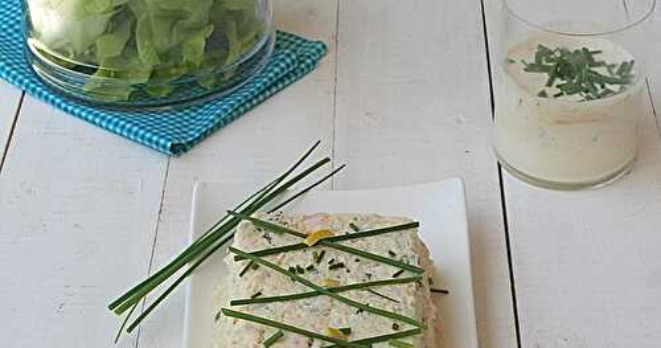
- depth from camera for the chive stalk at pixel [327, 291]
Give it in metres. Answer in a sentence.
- Relative to the camera, the chive stalk at pixel [327, 291] sits at a depth of 0.853 m.
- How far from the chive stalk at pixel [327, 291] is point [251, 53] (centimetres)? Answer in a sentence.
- The direct distance between point [251, 53] and the chive stalk at pixel [327, 291] works out to 26.0 cm.
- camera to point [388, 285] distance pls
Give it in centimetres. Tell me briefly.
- The z-distance from the camera to point [388, 285] is 86.0 cm.
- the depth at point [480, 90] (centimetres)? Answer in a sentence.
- Relative to the camera, point [480, 90] sits at a depth of 106.5 cm.
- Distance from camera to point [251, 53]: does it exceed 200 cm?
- no
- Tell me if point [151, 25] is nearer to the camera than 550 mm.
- no
